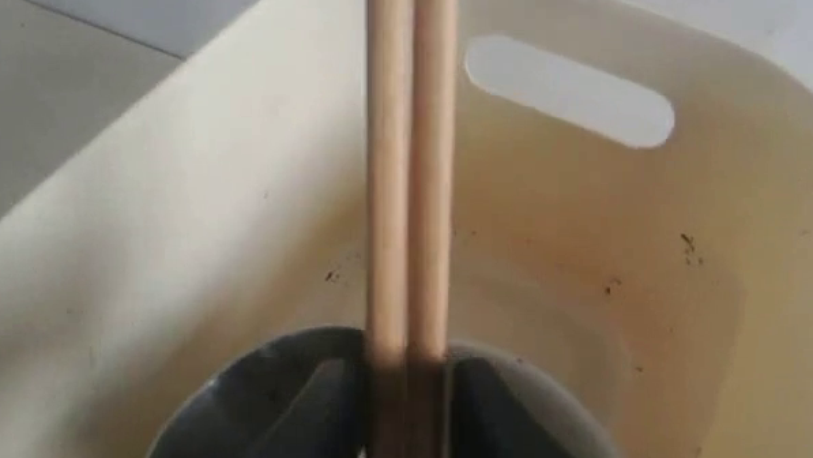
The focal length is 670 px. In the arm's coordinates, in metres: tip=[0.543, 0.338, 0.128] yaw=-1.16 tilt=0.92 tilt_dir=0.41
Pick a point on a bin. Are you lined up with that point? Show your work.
Bin: pixel (730, 331)
Spot straight below the gripper: (410, 409)
Error right in the picture ~ 0.104 m
Error up in the picture ~ 0.050 m
Picture right, in the arm's axes = (cos(yaw), sin(yaw)) = (cos(-1.16), sin(-1.16)) = (0.399, -0.917)
Picture up, in the arm's axes = (-sin(yaw), cos(yaw)) = (0.917, 0.399)
Move = error right * picture right + error up * picture up = 0.104 * (0.399, -0.917) + 0.050 * (0.917, 0.399) = (0.087, -0.075) m
Goal = tip + move = (0.543, 0.338) + (0.087, -0.075) = (0.630, 0.263) m
Distance to move = sqrt(0.087**2 + (-0.075)**2) = 0.115 m
Lined up (within 0.02 m)? 0.115 >= 0.02, so no
